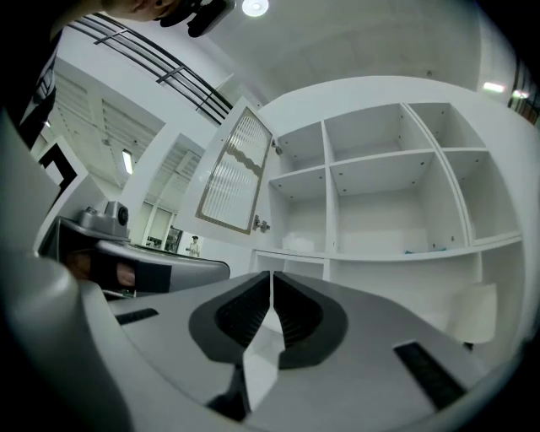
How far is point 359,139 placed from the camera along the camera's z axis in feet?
1.859

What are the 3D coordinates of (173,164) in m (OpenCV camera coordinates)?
(-1.992, -1.021, 2.124)

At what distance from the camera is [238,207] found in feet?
1.473

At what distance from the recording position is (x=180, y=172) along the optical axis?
229.4 cm

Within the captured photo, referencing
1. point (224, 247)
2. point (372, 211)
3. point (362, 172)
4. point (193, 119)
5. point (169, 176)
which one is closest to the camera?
point (362, 172)

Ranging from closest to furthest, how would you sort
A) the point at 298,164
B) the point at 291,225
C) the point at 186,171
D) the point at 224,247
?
the point at 291,225
the point at 298,164
the point at 224,247
the point at 186,171

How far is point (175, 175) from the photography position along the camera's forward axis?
7.960 feet

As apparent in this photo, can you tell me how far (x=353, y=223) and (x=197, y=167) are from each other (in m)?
0.652

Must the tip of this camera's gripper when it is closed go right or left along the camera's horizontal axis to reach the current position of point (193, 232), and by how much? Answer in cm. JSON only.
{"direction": "left", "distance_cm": 20.3}

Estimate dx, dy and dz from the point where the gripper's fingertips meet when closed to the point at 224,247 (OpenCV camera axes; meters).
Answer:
(-0.413, 0.252, 0.991)

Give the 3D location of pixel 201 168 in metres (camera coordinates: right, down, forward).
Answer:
(-0.211, -0.138, 0.344)

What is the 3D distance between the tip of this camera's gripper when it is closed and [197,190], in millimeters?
328

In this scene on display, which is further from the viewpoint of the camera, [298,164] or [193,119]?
[193,119]

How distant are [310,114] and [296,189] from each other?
0.959 meters

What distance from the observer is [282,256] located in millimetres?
426

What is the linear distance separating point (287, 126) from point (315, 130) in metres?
0.737

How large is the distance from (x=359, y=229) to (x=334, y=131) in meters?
0.518

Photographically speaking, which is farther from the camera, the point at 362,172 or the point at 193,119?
the point at 193,119

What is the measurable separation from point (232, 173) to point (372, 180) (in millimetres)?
555

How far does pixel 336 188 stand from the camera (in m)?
0.518

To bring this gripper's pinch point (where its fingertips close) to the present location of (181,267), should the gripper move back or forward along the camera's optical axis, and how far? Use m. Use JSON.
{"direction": "back", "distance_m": 0.028}

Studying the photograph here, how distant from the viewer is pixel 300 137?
0.668 meters

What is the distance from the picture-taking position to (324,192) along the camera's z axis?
23.92 inches

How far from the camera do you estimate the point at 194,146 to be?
1.537m

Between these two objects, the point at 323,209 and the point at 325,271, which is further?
the point at 323,209

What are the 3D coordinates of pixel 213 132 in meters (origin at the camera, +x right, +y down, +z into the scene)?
(-0.902, -1.265, 1.683)

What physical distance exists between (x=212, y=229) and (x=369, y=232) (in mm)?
618
